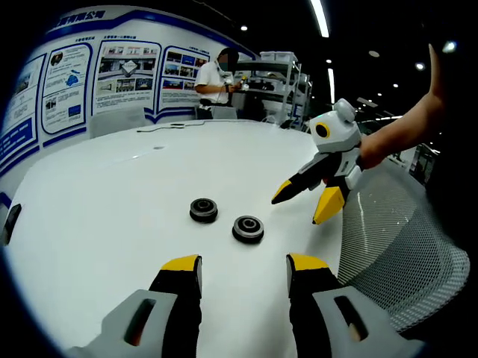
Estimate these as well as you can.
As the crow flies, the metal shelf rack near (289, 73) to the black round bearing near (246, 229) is 2.51 m.
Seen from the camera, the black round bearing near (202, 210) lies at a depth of 0.23 m.
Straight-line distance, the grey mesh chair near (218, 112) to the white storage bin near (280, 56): 1.66 m.
